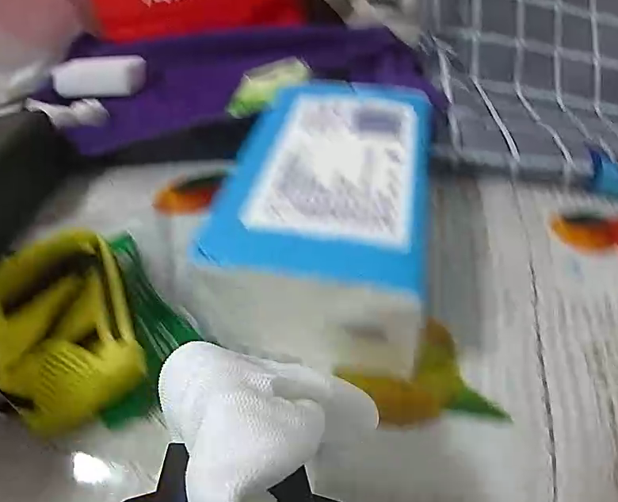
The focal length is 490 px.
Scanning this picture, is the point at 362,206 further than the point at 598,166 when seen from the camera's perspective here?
No

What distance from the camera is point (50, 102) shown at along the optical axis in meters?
0.417

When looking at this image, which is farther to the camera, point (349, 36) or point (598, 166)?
point (349, 36)

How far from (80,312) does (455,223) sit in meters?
0.205

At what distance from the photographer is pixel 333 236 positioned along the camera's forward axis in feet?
0.597

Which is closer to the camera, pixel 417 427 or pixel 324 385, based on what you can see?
pixel 324 385

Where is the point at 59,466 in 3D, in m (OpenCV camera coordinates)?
(-0.104, 0.089, 0.170)

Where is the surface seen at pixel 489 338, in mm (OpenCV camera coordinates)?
(84, 37, 213)

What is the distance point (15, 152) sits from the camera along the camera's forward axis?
282 millimetres

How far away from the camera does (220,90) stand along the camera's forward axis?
42.3cm

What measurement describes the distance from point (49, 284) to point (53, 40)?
15.70 inches

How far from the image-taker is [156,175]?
0.330 meters

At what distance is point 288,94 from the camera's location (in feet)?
0.890

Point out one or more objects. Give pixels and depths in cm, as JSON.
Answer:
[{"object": "grey checked fabric", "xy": [548, 9], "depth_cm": 35.4}, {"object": "white knitted sock", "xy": [246, 430], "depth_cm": 9.3}]

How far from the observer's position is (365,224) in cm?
18.6

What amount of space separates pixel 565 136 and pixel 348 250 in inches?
9.19

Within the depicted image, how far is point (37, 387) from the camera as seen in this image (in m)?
0.173

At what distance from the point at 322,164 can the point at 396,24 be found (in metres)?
0.295
